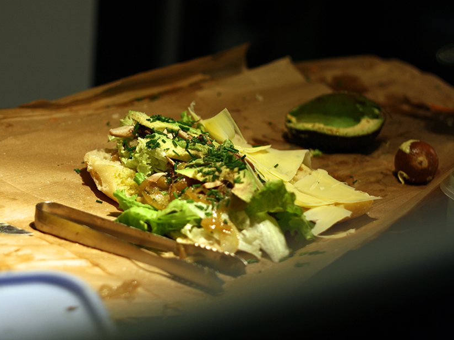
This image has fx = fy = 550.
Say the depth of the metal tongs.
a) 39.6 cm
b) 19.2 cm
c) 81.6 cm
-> a
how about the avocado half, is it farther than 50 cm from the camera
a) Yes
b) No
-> a
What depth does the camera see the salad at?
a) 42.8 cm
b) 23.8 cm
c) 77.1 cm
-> a
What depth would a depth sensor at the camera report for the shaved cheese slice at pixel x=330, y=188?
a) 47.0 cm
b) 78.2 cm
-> a
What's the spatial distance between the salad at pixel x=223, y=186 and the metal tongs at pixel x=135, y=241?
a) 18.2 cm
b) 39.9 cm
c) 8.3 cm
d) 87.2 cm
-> c
